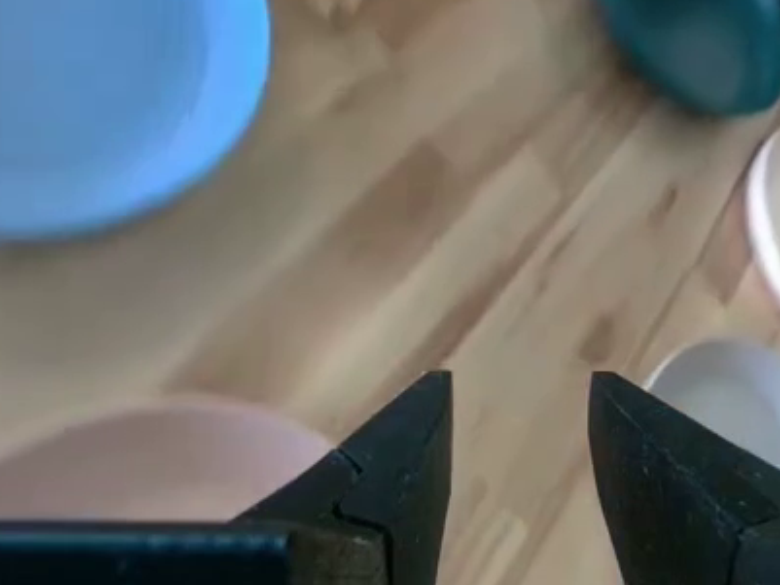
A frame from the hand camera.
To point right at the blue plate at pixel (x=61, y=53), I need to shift 0.181m to the left and 0.060m up.
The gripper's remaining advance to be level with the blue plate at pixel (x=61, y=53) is 0.178m.
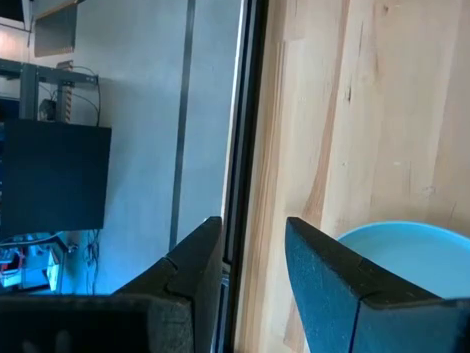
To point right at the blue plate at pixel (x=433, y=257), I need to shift 0.144m to the right and 0.085m down.
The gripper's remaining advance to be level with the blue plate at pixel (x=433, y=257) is 0.110m.
